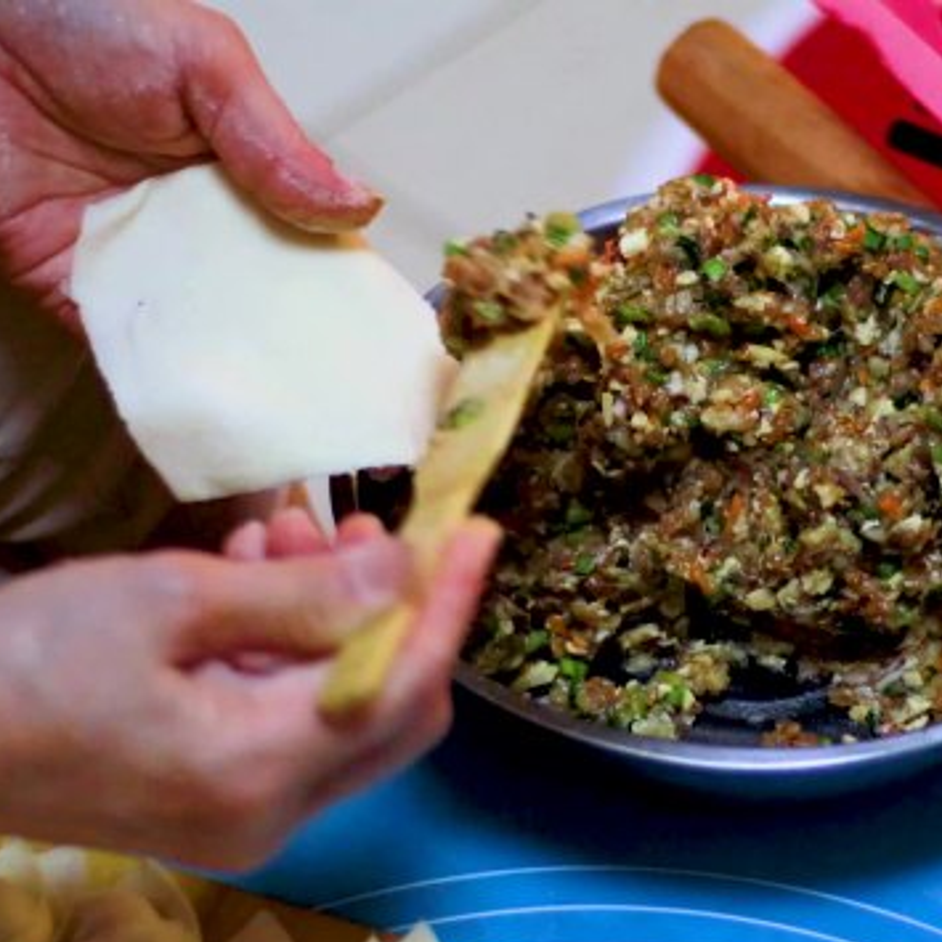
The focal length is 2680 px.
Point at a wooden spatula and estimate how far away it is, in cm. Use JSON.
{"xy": [447, 492], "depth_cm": 62.7}
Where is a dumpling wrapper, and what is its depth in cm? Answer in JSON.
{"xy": [250, 340], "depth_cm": 70.3}
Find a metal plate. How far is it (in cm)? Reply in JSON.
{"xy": [932, 744], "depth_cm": 73.7}
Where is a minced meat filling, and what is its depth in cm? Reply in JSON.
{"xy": [805, 476], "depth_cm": 77.8}
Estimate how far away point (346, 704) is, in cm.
58.0
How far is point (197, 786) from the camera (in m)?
0.595
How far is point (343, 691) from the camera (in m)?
0.579
